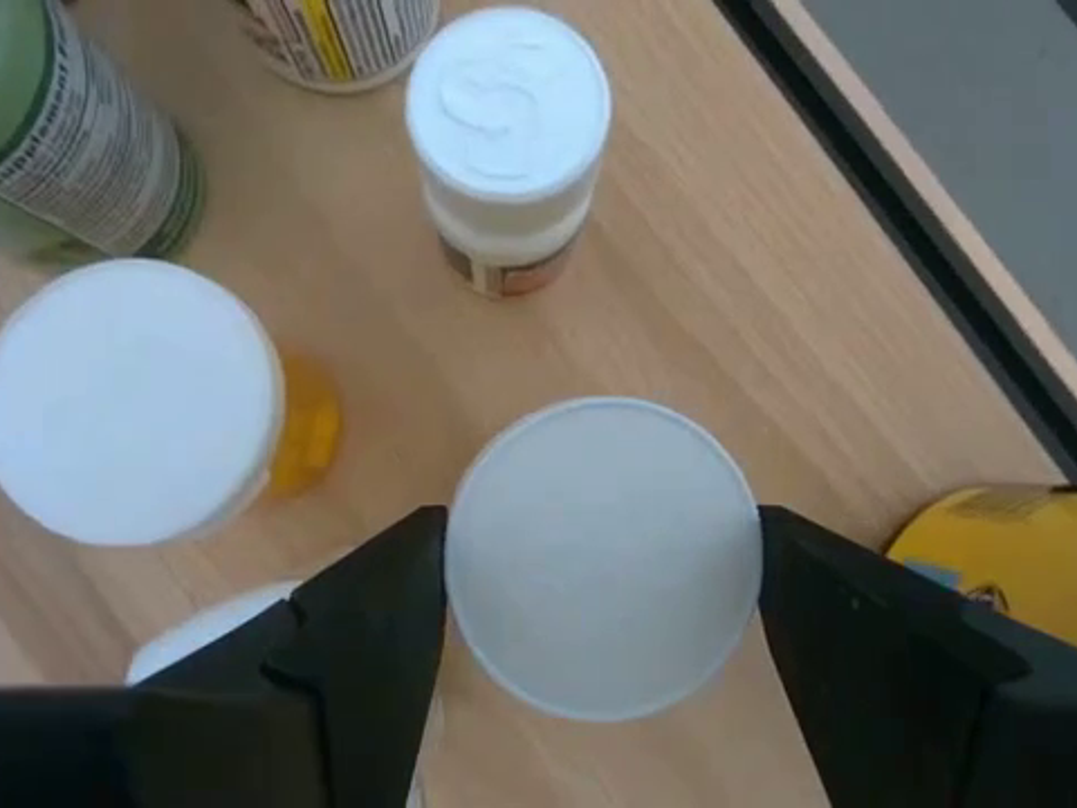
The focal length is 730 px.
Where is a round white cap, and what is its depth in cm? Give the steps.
Position in the image: (508, 93)
Endpoints: (407, 105), (609, 105)
Size in pixels = 609 - 407 = 202 px
Real size ~ 3.2 cm
Distance = focal length * real size / size in pixels = 730 * 3.2 / 202 = 11.6 cm
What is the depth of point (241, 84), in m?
0.183
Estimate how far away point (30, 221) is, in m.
0.134
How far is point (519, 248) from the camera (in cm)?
14.0
